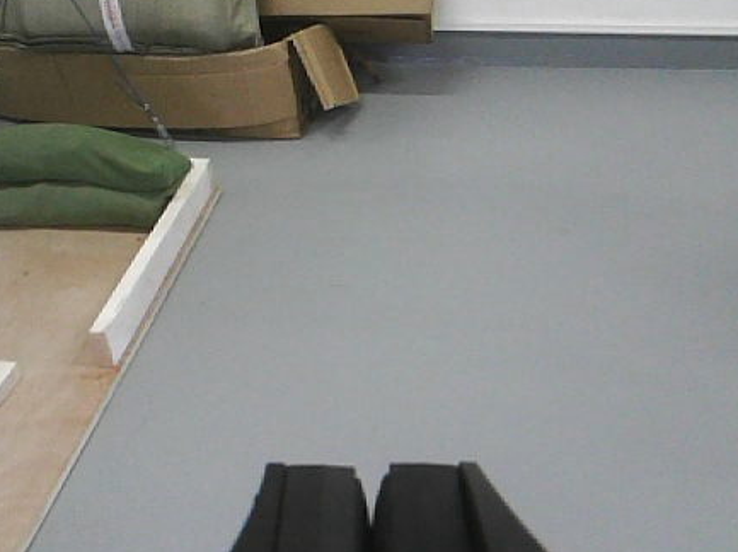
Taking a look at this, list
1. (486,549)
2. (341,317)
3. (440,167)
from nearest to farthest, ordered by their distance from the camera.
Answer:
(486,549)
(341,317)
(440,167)

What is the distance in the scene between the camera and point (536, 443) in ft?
4.44

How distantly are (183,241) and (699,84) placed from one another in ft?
5.40

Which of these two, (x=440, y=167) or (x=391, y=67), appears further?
(x=391, y=67)

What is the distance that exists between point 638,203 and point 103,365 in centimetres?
124.7

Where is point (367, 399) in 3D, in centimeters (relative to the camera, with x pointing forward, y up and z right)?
(144.9, -21.5, -0.3)

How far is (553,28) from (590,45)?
0.426 ft

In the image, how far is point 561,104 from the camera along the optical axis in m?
2.45

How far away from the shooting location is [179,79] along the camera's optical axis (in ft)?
7.17

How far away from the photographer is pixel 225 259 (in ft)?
5.99

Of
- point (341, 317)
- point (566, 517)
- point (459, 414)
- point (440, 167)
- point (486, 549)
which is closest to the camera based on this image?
point (486, 549)

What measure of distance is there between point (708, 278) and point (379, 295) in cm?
67.3

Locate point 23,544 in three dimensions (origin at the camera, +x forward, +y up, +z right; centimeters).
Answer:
(120.8, -38.7, -49.7)

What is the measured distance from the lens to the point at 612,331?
159.2cm

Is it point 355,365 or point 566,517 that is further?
point 355,365

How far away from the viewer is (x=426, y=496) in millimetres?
133

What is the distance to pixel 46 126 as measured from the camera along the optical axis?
1912 mm

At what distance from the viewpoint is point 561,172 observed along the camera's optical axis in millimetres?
2115

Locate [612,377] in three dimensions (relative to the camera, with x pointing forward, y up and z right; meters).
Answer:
(1.484, -0.180, 0.430)

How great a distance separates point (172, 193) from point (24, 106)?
2.528 feet

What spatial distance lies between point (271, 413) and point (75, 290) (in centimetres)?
55.8

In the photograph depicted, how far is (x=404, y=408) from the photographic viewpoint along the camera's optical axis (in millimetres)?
1431
